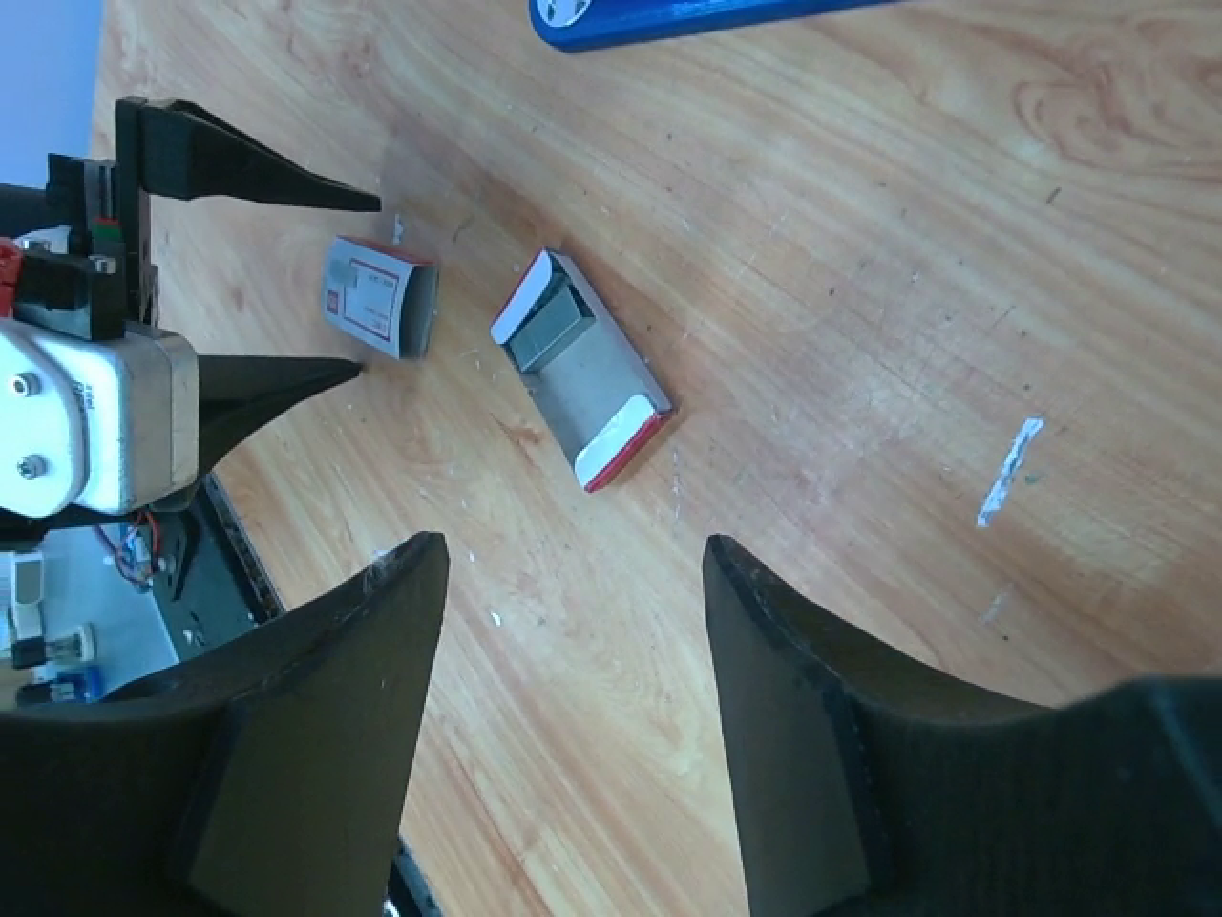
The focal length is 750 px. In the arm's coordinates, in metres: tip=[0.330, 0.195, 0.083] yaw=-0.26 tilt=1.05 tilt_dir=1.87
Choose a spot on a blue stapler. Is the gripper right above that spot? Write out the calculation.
Blue stapler: pixel (596, 33)
Where the gripper would land: (758, 517)
Error right in the picture: about -0.051 m
Error up in the picture: about 0.143 m
Picture right, in the arm's axes = (cos(yaw), sin(yaw)) = (cos(-0.26), sin(-0.26)) = (0.966, -0.257)
Picture up, in the arm's axes = (-sin(yaw), cos(yaw)) = (0.257, 0.966)
Move = error right * picture right + error up * picture up = -0.051 * (0.966, -0.257) + 0.143 * (0.257, 0.966) = (-0.013, 0.151) m
Goal = tip + move = (0.330, 0.195) + (-0.013, 0.151) = (0.317, 0.346) m
Length of the move = sqrt((-0.013)^2 + 0.151^2) = 0.152 m
Lined up (within 0.02 m)? 0.152 >= 0.02, so no
